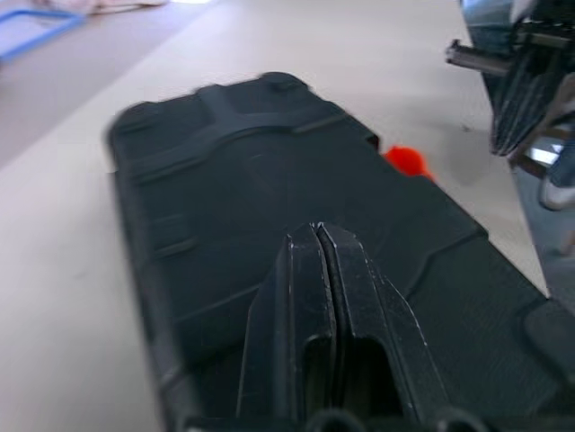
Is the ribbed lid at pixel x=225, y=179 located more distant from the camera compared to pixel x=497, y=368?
Yes
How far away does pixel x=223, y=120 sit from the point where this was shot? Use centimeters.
Around 20.2 centimeters.
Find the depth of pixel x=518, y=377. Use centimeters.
9.9 centimeters.
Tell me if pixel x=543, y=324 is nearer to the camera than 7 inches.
Yes
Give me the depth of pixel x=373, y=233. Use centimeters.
Approximately 13.5 centimeters.
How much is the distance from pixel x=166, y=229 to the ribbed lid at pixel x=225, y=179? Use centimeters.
It comes to 3.6 centimeters.
